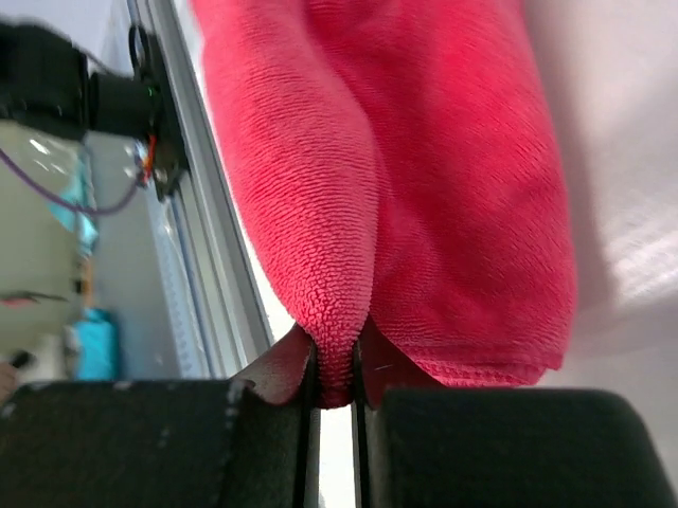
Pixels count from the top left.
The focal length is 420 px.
The range from the camera to pixel column 504, row 58 is 14 cm.
The estimated depth of pixel column 444, row 98 from the camera is 15 cm.
The distance from the camera to pixel column 32, row 323 comes out to 167 cm.
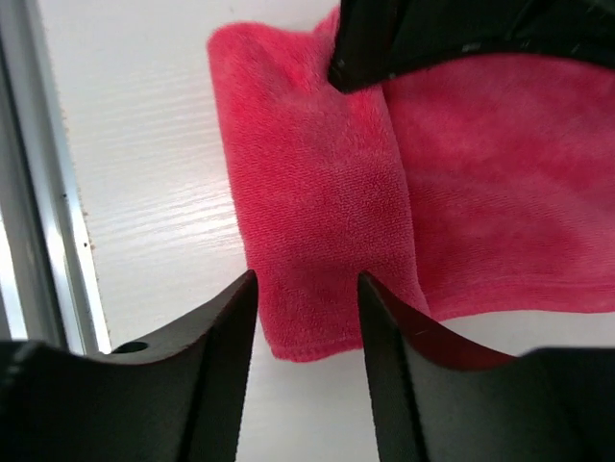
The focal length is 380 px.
The range from the camera to pixel column 475, row 346 is 8 cm.
The estimated depth of pixel column 355, row 138 from the camera is 17 cm.
The distance from the camera to pixel column 265, row 134 comes out to 16 cm.
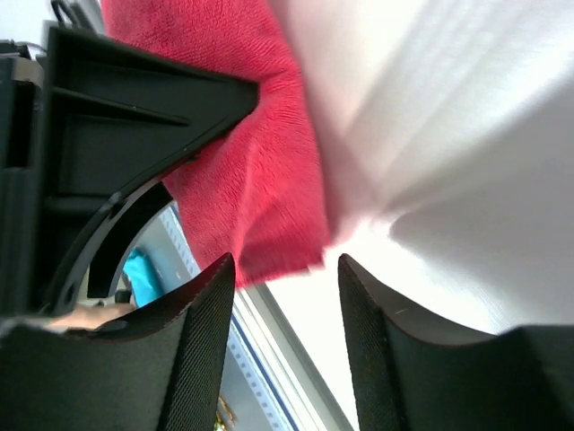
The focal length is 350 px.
The range from the camera to pixel column 387, row 252 is 15 cm.
The estimated depth of pixel column 520, row 311 from the camera is 11 cm.
The distance from the camera to pixel column 560, row 51 comes out to 8 cm.
